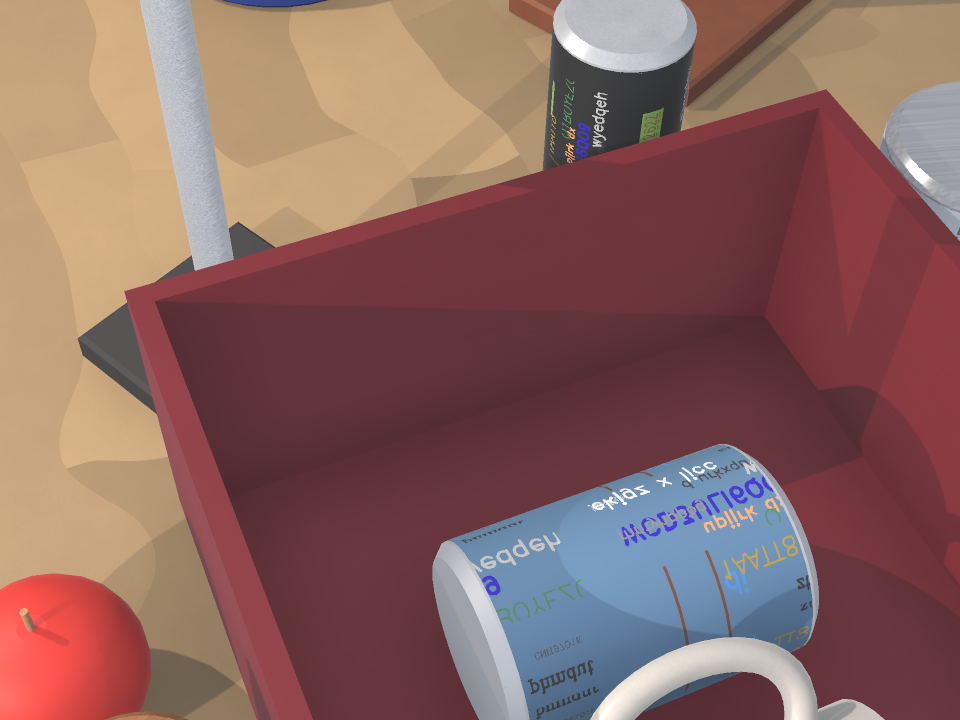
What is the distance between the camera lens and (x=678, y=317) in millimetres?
575

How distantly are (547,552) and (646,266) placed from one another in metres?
0.143

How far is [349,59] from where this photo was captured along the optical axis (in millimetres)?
711

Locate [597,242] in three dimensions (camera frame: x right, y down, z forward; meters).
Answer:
(0.043, -0.043, 0.517)

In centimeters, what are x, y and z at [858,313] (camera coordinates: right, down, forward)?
(14.1, -1.7, 52.9)

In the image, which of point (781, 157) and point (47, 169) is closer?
point (781, 157)

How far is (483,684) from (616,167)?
18.0 cm

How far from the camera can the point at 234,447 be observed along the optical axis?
1.706ft

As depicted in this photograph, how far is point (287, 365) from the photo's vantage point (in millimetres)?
498

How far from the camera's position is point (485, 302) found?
0.517 m

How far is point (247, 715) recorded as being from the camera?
48.9 centimetres

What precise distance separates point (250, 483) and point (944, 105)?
0.296 meters

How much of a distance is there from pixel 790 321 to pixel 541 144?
160 millimetres

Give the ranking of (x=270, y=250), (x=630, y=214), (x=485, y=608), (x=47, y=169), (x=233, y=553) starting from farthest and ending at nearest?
(x=47, y=169)
(x=630, y=214)
(x=270, y=250)
(x=485, y=608)
(x=233, y=553)

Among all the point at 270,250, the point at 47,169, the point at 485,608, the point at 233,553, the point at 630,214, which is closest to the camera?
the point at 233,553

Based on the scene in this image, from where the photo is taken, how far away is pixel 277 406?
513 millimetres

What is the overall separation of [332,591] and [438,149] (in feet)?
0.793

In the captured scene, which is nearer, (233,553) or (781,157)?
(233,553)

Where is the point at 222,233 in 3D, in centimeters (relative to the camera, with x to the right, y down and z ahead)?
(-9.7, -4.8, 53.4)

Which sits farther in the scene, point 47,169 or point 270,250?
point 47,169

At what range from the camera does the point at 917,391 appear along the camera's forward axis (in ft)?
1.666

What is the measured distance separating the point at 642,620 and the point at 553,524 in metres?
0.042

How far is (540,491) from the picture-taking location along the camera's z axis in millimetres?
546
